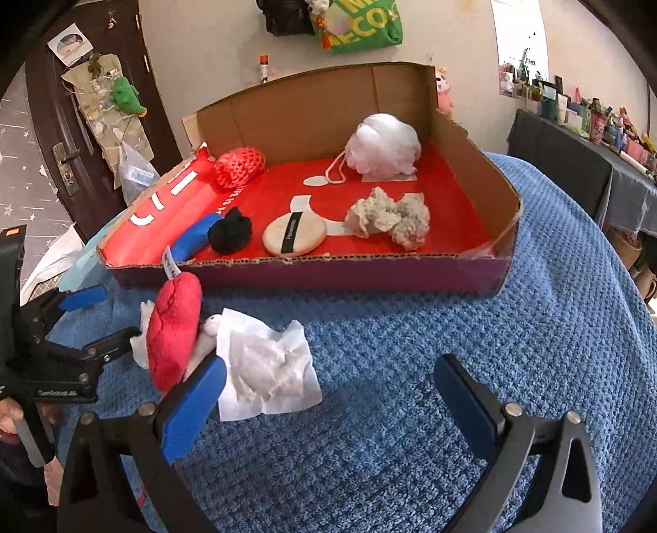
<question>How far away from the viewer does pixel (142, 268) sit in m?</question>
<answer>0.166 m</answer>
<question>I need to know: is pixel (398, 226) over 0.3 m from the camera? Write 1 for yes and 0 for no.</question>
<answer>0</answer>
<question>which is nearer, pixel (374, 276) or pixel (303, 138)</question>
<answer>pixel (374, 276)</answer>
<question>At what distance from the camera does pixel (214, 371) appear in m?</question>
<answer>0.098 m</answer>
<question>Guess how far pixel (488, 224) is from the lens. Measure in m.</question>
<answer>0.132 m</answer>
<question>what is distance of pixel (395, 223) to the camera
Measure in m.</question>
<answer>0.171 m</answer>
<question>Not the pixel distance, the real one: how far is pixel (142, 268) from pixel (488, 224) in m?</question>
<answer>0.259 m</answer>
<question>Based on this photo, what's the distance between pixel (303, 138) and pixel (374, 276) in m?</question>
<answer>0.281 m</answer>
